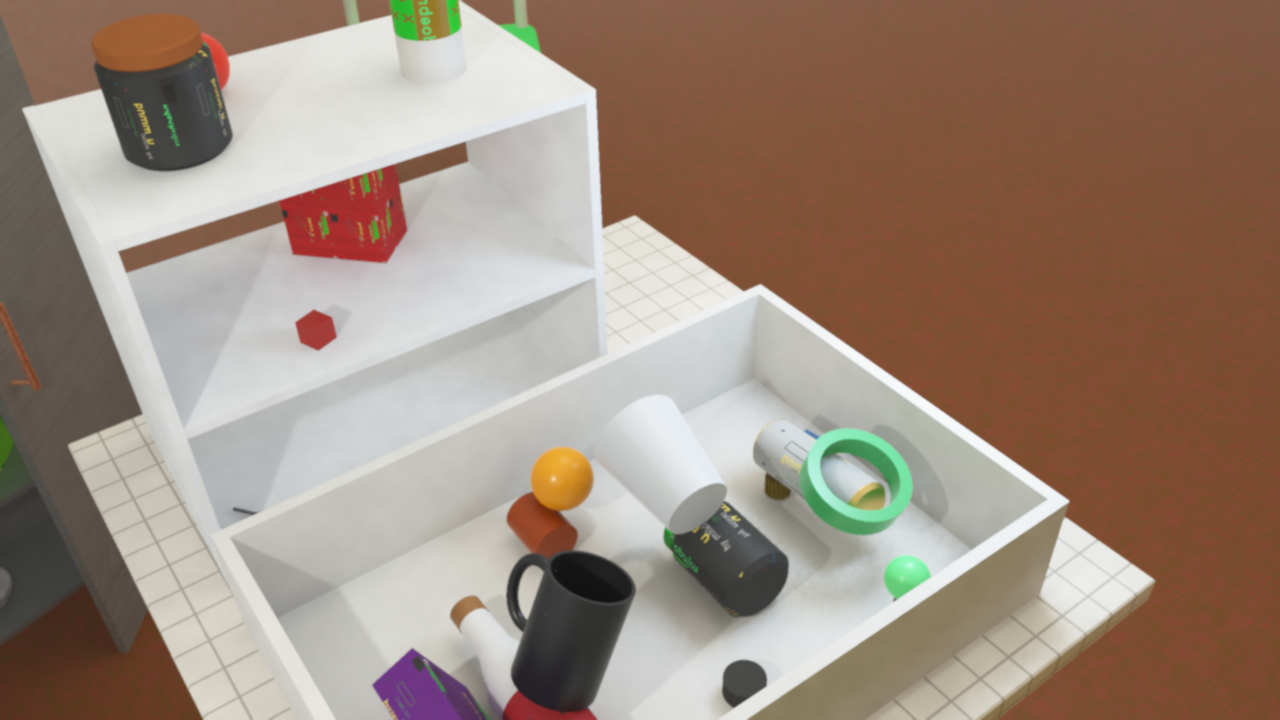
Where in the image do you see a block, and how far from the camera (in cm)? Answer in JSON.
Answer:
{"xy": [316, 329], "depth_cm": 99.6}

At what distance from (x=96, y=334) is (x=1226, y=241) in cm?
244.6

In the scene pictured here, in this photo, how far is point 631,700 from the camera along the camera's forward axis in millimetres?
941

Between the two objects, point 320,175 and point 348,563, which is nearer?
point 320,175

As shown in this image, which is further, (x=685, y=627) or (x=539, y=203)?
(x=539, y=203)

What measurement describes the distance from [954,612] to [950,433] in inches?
6.87

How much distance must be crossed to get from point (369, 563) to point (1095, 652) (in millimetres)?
1248

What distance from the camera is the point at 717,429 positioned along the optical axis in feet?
3.939

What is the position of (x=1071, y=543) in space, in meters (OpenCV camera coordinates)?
(0.411, 0.175, 1.071)

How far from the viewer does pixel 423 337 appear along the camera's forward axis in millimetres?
1022

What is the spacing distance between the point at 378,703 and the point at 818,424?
528 mm

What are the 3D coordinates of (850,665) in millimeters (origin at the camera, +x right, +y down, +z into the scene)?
(159, 231, 852)

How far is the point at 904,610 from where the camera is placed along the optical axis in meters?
0.863

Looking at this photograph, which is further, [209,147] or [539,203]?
[539,203]

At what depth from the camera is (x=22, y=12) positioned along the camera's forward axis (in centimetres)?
397.4

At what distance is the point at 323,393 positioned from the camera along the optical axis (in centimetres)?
124.9

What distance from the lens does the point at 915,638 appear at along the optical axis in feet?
2.957

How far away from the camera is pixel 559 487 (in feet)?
3.361
